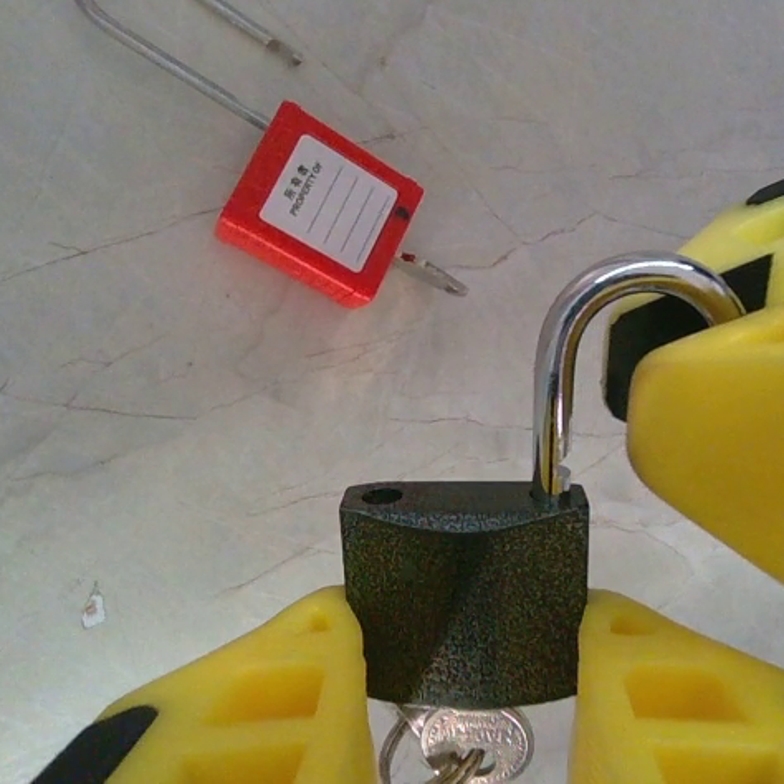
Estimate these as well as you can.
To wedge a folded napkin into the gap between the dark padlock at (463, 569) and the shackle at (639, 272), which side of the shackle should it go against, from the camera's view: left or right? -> Left
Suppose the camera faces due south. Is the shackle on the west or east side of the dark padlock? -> West
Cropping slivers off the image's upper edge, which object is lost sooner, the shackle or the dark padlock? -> The shackle
